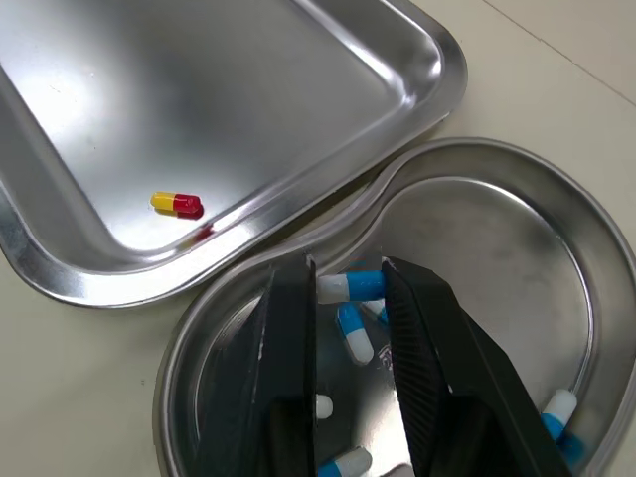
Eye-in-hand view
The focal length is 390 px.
1. Are the camera and the blue-white capsule at (349,286) separated by more than 4.8 cm? True or false?
true
2. Which is closer: the point at (520,112), the point at (52,390)?
the point at (52,390)
3. Give the depth of the point at (369,91) relative to the camera.
20.6 cm
4. Find the depth of the point at (526,333).
15.1 cm
5. I need the actual distance from the point at (520,112) to the blue-white capsule at (349,286), not the on-screen one.
16.3 cm
6. How far do you reckon the point at (304,47) is from the point at (369,91)?
4.9 cm
7. Where along the depth axis is the point at (18,366), counting from the camera?
13.8 cm
